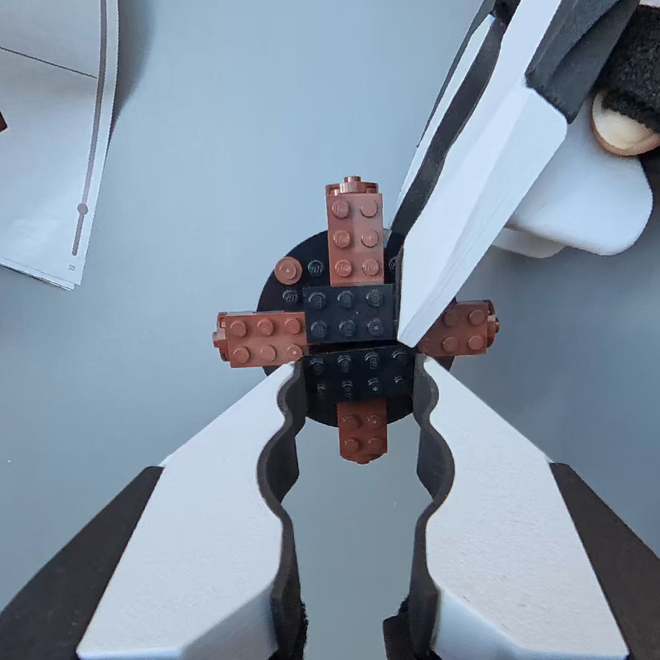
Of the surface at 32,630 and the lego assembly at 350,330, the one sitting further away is the lego assembly at 350,330.
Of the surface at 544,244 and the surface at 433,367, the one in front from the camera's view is the surface at 433,367.
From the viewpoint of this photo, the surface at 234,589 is 67 mm away.
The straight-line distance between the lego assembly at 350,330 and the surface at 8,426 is 244 mm.
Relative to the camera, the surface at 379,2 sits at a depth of 228 mm.
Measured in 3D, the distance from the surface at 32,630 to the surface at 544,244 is 172 mm.
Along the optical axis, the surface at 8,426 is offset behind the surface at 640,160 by 149 mm.
